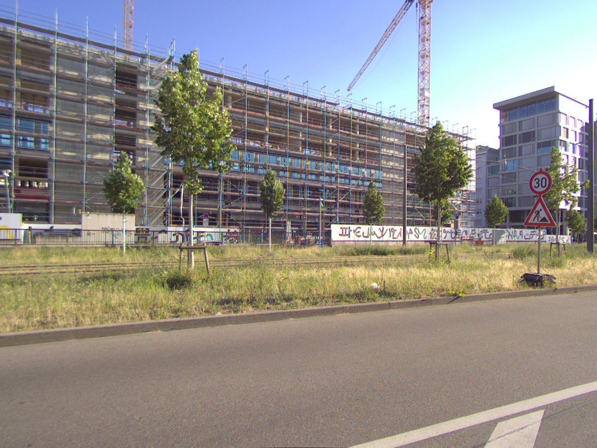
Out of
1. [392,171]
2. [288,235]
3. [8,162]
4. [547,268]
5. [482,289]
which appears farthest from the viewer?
[392,171]

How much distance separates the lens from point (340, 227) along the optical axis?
48326mm

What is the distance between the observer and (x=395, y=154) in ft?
203

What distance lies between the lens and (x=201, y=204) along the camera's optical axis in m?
45.8

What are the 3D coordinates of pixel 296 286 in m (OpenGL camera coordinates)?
(-0.03, -1.38, -8.33)

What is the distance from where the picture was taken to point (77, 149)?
3879 cm

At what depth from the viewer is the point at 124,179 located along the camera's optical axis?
72.1 feet

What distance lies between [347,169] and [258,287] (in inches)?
2022

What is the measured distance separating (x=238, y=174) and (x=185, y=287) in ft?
128

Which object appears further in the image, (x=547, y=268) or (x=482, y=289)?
(x=547, y=268)

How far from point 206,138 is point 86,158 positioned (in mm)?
36384

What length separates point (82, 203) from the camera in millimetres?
38891

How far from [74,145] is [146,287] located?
37.6 metres

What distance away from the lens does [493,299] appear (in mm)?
7570

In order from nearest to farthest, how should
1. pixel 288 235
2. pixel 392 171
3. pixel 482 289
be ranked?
pixel 482 289
pixel 288 235
pixel 392 171

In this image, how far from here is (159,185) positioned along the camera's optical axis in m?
41.3

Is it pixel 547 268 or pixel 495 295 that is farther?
pixel 547 268

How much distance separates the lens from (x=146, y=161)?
42336 millimetres

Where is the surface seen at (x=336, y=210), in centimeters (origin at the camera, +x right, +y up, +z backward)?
(570, 199, -5445)

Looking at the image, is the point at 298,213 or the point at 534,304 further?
the point at 298,213

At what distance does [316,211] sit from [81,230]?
95.7 ft

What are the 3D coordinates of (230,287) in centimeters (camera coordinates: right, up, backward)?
(-149, -134, -810)

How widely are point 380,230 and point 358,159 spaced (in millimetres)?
13147
